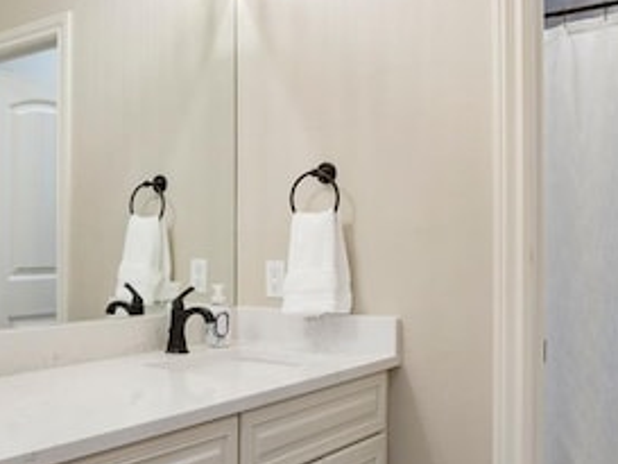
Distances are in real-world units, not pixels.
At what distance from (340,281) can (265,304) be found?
0.31 metres

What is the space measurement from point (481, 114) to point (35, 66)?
3.66ft

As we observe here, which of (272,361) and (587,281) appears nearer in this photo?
(272,361)

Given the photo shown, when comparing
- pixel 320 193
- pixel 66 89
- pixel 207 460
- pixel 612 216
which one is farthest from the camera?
pixel 612 216

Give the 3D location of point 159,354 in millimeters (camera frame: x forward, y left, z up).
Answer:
(2072, 427, -349)

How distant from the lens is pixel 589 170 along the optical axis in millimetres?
2806

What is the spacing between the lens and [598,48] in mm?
2825

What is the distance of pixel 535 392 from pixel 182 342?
90 cm

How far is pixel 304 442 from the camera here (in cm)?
170

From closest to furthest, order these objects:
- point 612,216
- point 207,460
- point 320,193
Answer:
point 207,460 < point 320,193 < point 612,216

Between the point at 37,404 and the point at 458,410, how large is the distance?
1.12 meters

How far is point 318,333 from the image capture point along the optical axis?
219 cm

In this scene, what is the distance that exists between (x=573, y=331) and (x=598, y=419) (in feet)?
1.00

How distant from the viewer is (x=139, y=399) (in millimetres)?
1430

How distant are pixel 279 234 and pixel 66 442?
1.28 m

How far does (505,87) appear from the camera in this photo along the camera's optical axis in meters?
1.96

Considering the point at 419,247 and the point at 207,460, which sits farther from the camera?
the point at 419,247

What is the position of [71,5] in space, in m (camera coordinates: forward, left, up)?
(1.87, 0.62, 0.59)

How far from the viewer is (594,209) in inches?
110

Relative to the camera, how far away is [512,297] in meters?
1.94

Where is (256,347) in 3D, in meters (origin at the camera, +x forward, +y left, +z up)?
(2.25, 0.16, -0.35)

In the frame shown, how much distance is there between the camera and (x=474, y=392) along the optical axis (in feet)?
6.56

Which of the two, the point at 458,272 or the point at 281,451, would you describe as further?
the point at 458,272
